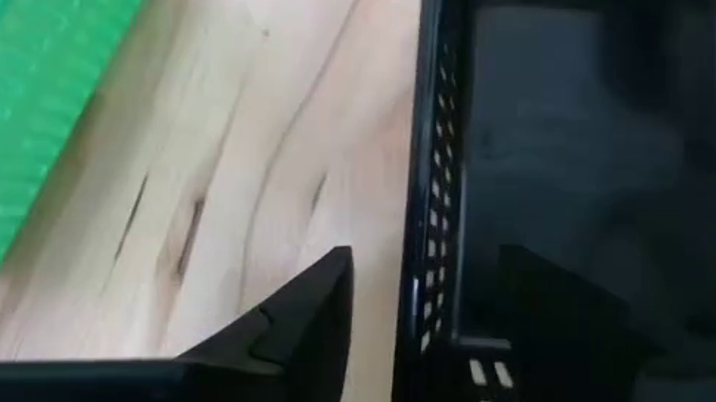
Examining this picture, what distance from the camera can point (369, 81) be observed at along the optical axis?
6.05 inches

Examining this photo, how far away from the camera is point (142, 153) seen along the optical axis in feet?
0.526

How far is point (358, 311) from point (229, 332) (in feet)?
0.270

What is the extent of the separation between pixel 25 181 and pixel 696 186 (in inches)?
8.30

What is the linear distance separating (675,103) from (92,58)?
189 millimetres

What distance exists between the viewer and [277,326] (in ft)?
0.226

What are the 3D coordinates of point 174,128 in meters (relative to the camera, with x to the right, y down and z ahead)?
(-0.061, -0.024, 0.160)

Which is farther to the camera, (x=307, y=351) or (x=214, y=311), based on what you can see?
(x=214, y=311)

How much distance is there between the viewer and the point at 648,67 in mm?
147

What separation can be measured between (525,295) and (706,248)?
3.61 inches

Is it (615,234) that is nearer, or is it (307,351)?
(307,351)

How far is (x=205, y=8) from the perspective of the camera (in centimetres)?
16.2

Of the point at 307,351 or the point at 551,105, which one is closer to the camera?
the point at 307,351

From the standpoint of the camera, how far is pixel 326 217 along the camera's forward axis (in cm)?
15.1

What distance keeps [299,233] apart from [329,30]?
0.221 ft

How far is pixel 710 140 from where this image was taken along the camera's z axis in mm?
143

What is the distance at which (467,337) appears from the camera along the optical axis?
0.144 meters

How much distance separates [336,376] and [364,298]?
0.062 metres

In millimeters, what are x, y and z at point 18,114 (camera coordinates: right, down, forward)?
(-98, -25, 140)

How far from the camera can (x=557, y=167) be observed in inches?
5.77

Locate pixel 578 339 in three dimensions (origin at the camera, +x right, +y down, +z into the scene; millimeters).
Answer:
(33, 21, 70)
